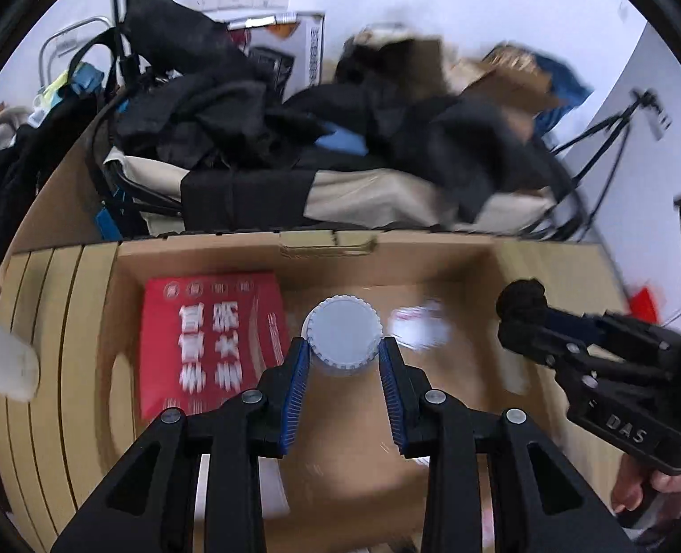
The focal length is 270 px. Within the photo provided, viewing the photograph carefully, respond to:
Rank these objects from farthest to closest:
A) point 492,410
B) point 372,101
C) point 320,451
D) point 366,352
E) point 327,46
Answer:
point 327,46, point 372,101, point 492,410, point 320,451, point 366,352

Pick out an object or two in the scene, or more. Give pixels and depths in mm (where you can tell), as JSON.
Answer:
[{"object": "white ribbed-cap jar", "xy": [343, 335], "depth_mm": 114}, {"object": "white bottle", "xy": [11, 366]}, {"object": "small white label", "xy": [418, 323], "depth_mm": 241}, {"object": "red printed box", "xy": [211, 343], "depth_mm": 163}, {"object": "open cardboard box", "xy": [327, 250], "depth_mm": 196}]

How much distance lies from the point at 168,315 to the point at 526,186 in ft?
1.458

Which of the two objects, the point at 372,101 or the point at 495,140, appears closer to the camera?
the point at 495,140

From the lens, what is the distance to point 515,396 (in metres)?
0.191

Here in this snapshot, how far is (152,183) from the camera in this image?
0.903ft

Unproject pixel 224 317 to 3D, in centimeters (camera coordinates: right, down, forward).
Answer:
(-7.9, 2.8, 17.3)

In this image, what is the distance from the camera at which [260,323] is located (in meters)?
0.175

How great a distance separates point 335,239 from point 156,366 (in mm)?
155

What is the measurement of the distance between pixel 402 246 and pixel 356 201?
135mm

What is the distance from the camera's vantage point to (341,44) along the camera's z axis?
47.9 cm

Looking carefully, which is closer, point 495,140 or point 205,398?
point 205,398

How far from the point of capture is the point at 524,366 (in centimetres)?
18.6

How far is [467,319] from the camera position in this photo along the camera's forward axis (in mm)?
255

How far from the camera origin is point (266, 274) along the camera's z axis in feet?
0.628

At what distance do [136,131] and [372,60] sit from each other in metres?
0.471

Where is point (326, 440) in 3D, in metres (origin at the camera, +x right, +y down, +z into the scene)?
(-0.011, 0.121, 0.177)

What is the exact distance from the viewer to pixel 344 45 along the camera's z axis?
481 mm
